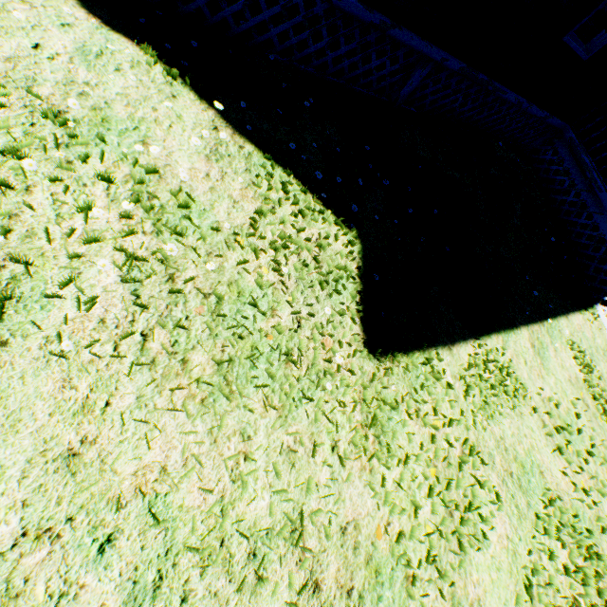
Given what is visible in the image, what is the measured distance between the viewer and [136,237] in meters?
2.28

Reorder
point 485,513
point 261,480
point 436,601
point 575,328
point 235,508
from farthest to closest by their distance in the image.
1. point 575,328
2. point 485,513
3. point 436,601
4. point 261,480
5. point 235,508

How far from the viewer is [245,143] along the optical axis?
3.26 m

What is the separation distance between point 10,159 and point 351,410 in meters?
3.14

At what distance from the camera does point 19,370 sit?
1734 millimetres

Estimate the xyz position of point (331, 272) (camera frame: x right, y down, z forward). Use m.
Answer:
(0.29, -0.32, 3.11)

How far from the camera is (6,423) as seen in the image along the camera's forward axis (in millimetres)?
1643

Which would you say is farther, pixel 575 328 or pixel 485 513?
pixel 575 328

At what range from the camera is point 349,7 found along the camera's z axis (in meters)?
3.67

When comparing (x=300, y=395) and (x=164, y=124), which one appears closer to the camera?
(x=300, y=395)

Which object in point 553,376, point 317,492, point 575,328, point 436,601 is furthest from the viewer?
point 575,328

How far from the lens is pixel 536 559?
10.4 feet

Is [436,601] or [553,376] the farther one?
[553,376]

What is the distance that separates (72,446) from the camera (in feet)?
5.72

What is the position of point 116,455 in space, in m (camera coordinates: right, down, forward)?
(-1.13, 0.91, 1.82)

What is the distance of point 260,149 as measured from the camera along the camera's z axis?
3.36 m

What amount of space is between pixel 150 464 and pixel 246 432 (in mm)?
630

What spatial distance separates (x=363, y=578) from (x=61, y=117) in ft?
13.7

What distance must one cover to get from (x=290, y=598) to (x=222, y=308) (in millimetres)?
2052

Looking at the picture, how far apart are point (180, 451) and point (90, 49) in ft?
11.2

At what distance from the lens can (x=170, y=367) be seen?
2.03 meters

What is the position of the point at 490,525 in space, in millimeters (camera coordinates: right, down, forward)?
(1870, 2220, 3029)

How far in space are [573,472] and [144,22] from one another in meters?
7.46
